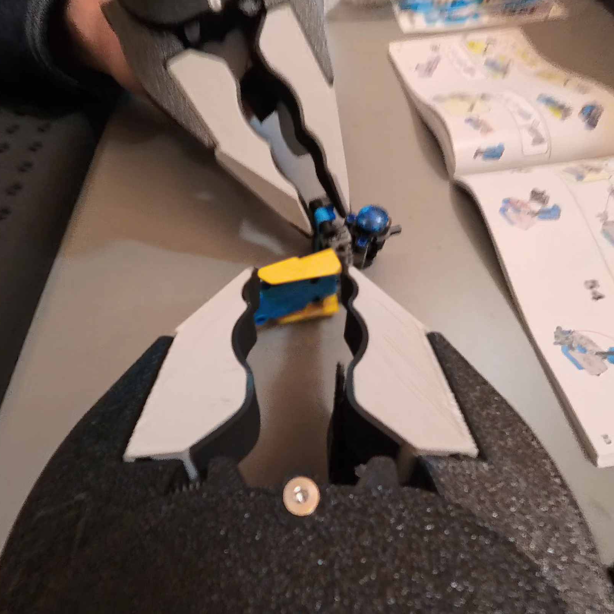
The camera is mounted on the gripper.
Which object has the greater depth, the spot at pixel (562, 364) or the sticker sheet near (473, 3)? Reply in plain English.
Between the spot at pixel (562, 364) and the sticker sheet near (473, 3), the greater distance from the camera belongs to the sticker sheet near (473, 3).
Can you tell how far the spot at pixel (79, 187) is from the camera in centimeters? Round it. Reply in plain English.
The camera's distance to the spot at pixel (79, 187) comes out to 23 cm.
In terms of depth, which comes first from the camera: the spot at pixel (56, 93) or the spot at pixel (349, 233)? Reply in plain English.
Checking the spot at pixel (56, 93) against the spot at pixel (349, 233), the one with less depth is the spot at pixel (349, 233).
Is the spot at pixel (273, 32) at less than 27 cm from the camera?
yes
